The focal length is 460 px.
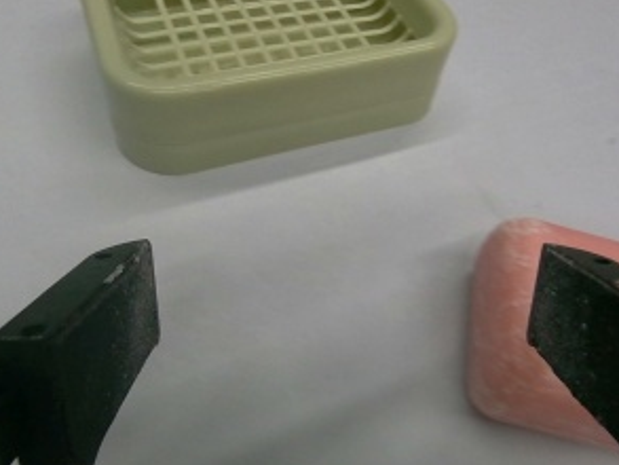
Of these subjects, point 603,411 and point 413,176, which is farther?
point 413,176

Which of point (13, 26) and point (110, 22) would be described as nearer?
point (110, 22)

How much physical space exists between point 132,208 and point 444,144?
0.115m

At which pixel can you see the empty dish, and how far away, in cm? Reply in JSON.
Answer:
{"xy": [273, 81], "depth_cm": 13.8}

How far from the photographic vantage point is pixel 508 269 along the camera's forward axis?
120mm

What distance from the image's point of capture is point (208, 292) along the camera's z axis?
0.436 ft

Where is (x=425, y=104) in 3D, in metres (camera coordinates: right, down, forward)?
(0.044, -0.049, 0.176)

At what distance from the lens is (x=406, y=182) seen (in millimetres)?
164

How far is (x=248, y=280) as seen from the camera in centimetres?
13.7

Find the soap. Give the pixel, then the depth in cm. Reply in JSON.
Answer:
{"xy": [512, 324], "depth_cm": 11.2}

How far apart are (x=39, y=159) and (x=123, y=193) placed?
32 mm

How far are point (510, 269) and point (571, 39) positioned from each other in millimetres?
167

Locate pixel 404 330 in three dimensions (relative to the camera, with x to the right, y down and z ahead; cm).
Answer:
(2.8, 2.9, 13.5)

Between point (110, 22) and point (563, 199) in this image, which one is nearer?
point (110, 22)

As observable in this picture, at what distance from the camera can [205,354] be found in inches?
4.87

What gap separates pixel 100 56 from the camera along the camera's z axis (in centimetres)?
13.2

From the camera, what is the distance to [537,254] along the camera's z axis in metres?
0.120

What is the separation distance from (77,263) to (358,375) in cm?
8.7

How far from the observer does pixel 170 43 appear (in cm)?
16.7
